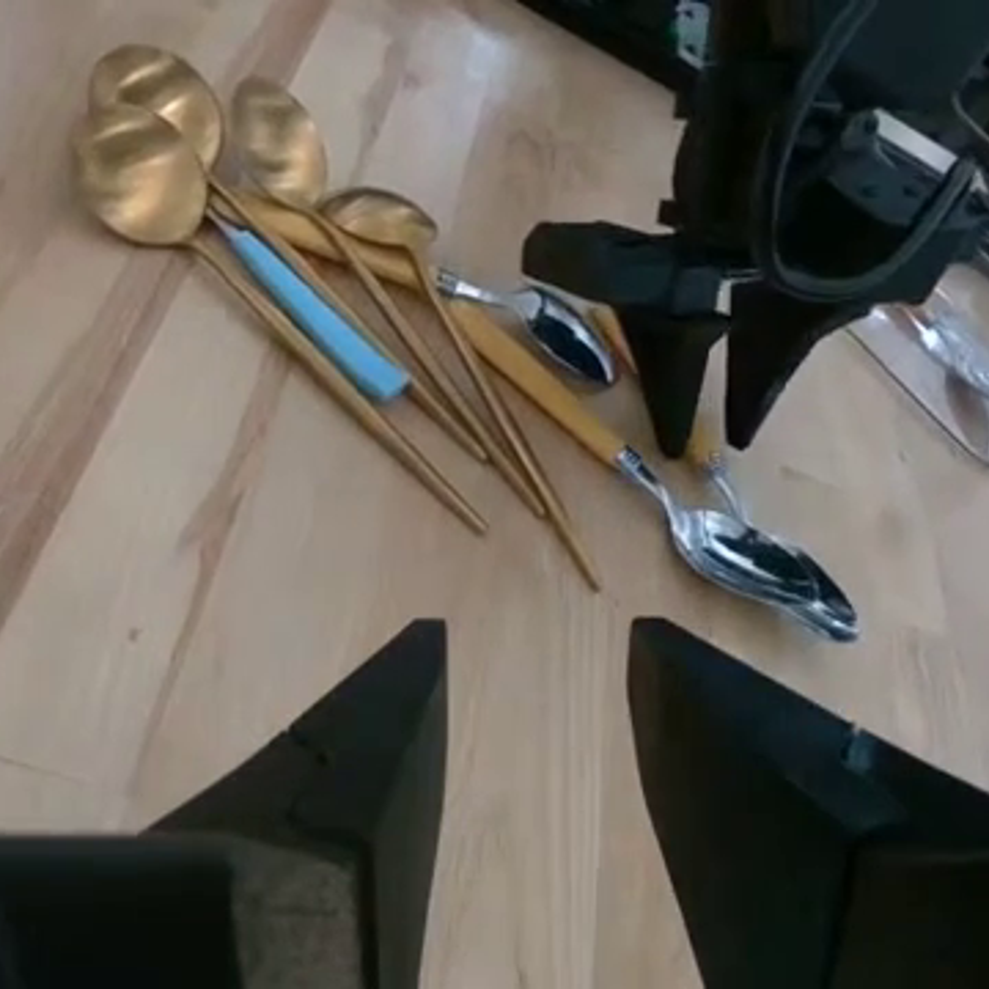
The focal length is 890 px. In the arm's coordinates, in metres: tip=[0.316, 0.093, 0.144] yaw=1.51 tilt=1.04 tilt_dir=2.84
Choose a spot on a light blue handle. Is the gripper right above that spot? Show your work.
Light blue handle: at (314, 311)
Spot straight below the gripper: (262, 902)
Offset right in the image ≈ -0.009 m, after correcting for the viewing angle (in raw pixels, the point is right of the landing spot)
Offset up in the image ≈ 0.204 m
Image right, in the arm's axes = (cos(yaw), sin(yaw)) = (cos(1.51), sin(1.51)) = (0.061, 0.998)
Image up, in the arm's axes = (-sin(yaw), cos(yaw)) = (-0.998, 0.061)
Move = offset right × image right + offset up × image up = -0.009 × (0.061, 0.998) + 0.204 × (-0.998, 0.061) = (-0.204, 0.003) m
Goal = tip + move = (0.316, 0.093) + (-0.204, 0.003) = (0.112, 0.096) m
Length of the move = √((-0.204)² + 0.003²) = 0.204 m
Lined up (within 0.02 m)? 0.204 ≥ 0.02, so no
